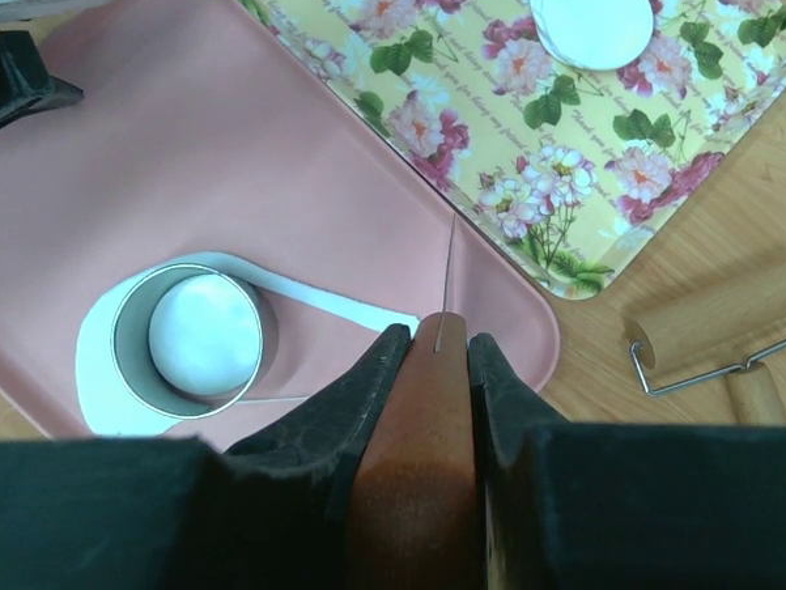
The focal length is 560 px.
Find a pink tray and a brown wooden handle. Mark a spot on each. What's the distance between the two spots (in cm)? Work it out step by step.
Pink tray: pixel (208, 155), depth ~ 29.7 cm
Brown wooden handle: pixel (755, 397), depth ~ 29.3 cm
Difference across the image ~ 31.5 cm
Depth difference = 29.7 - 29.3 = 0.4 cm
Straight-line distance = sqrt(difference across the image**2 + depth difference**2) = sqrt(31.5**2 + 0.4**2) = 31.5 cm
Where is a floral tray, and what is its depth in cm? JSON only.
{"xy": [566, 152], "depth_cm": 31.2}
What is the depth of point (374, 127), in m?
0.295
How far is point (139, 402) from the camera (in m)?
0.284
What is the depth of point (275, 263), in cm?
29.6
